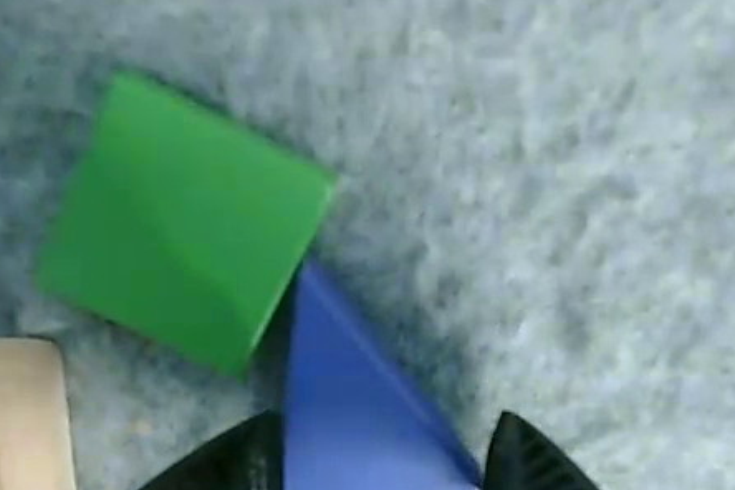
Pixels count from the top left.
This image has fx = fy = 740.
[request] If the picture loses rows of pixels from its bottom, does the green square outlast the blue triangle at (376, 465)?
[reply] yes
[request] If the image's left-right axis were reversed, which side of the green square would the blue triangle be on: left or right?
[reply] left
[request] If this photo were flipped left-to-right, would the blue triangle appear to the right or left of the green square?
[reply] left
